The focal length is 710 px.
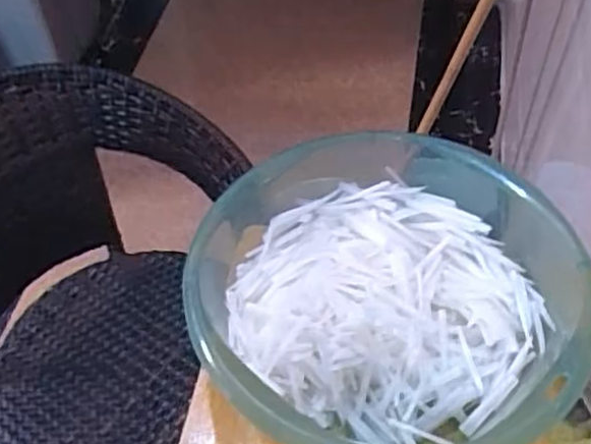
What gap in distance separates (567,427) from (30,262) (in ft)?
2.415

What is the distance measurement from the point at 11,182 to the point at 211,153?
0.891 ft

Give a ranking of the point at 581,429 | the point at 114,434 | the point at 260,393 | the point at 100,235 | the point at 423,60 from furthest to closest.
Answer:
1. the point at 423,60
2. the point at 100,235
3. the point at 114,434
4. the point at 581,429
5. the point at 260,393

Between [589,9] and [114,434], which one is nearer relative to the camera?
[114,434]

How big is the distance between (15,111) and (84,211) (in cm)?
17.4

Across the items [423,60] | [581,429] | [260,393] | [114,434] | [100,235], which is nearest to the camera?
[260,393]

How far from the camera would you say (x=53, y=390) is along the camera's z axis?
97.8 cm

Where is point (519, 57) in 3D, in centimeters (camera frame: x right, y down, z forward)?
(42.7, -31.3, 135.6)

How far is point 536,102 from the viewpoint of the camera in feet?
4.440

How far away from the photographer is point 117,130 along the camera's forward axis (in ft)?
3.315

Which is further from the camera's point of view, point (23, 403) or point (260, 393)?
point (23, 403)

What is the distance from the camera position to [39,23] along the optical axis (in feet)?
5.691

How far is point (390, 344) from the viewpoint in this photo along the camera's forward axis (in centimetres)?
57.0

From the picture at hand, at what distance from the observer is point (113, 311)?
1061 mm

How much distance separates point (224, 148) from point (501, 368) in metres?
0.549

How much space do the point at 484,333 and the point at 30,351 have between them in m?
0.702

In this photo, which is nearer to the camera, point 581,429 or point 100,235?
point 581,429

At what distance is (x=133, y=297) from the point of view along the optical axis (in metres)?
1.073

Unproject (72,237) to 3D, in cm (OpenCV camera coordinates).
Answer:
(-32.4, 2.3, 103.1)

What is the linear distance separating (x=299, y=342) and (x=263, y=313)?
41 mm

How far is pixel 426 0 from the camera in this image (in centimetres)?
218.8

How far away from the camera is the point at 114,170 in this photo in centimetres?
175.3

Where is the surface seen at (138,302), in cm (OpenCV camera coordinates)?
(-23.7, 12.3, 106.9)
